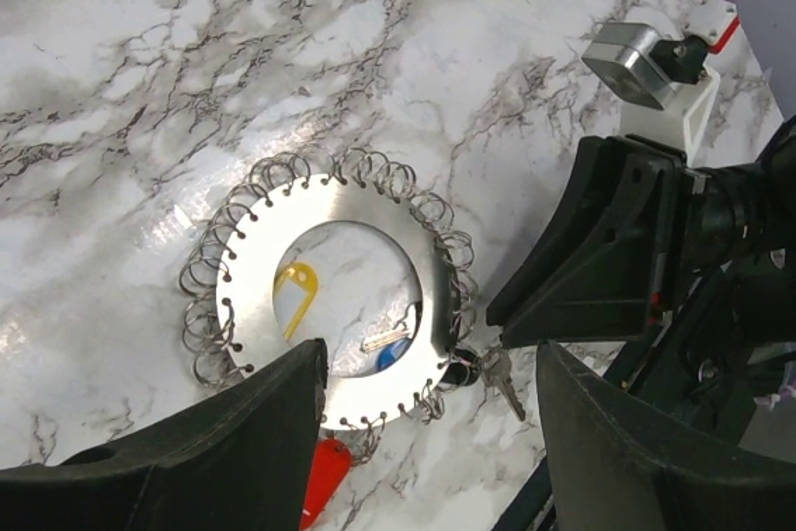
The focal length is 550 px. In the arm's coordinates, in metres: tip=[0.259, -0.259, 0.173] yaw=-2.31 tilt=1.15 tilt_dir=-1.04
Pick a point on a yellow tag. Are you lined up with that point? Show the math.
Yellow tag: pixel (298, 273)
Spot straight below the gripper: (271, 368)
Error right in the picture ~ 0.011 m
Error up in the picture ~ 0.050 m
Picture right, in the arm's axes = (cos(yaw), sin(yaw)) = (cos(-2.31), sin(-2.31)) = (-0.674, -0.739)
Picture up, in the arm's axes = (-sin(yaw), cos(yaw)) = (0.739, -0.674)
Move = error right * picture right + error up * picture up = 0.011 * (-0.674, -0.739) + 0.050 * (0.739, -0.674) = (0.030, -0.042) m
Target = tip + move = (0.259, -0.259) + (0.030, -0.042) = (0.289, -0.301) m
Length of the move = sqrt(0.030**2 + (-0.042)**2) = 0.052 m
Lined up (within 0.02 m)? 0.052 >= 0.02, so no
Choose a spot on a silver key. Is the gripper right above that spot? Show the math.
Silver key: pixel (497, 364)
Spot straight below the gripper: (271, 368)
Error right in the picture ~ 0.145 m
Error up in the picture ~ 0.005 m
Picture right, in the arm's axes = (cos(yaw), sin(yaw)) = (cos(-2.31), sin(-2.31)) = (-0.674, -0.739)
Picture up, in the arm's axes = (-sin(yaw), cos(yaw)) = (0.739, -0.674)
Move = error right * picture right + error up * picture up = 0.145 * (-0.674, -0.739) + 0.005 * (0.739, -0.674) = (-0.094, -0.111) m
Target = tip + move = (0.259, -0.259) + (-0.094, -0.111) = (0.165, -0.370) m
Length of the move = sqrt((-0.094)**2 + (-0.111)**2) = 0.145 m
Lined up (within 0.02 m)? 0.145 >= 0.02, so no
